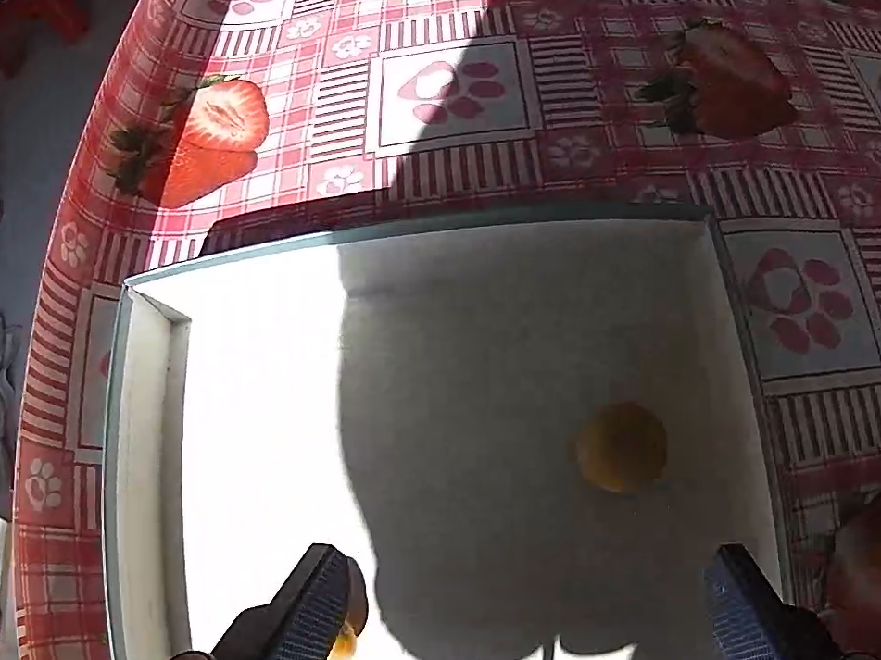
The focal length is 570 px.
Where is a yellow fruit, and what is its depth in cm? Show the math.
Location: (621, 446)
Endpoints: (575, 447), (666, 447)
Apparent size = 666 − 575 = 91 px
True size ≈ 2.7 cm
Depth = focal length × true size ÷ apparent size = 570 × 2.7 ÷ 91 = 16.9 cm
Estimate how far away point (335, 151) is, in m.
0.221
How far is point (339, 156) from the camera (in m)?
0.221
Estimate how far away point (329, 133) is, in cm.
22.4
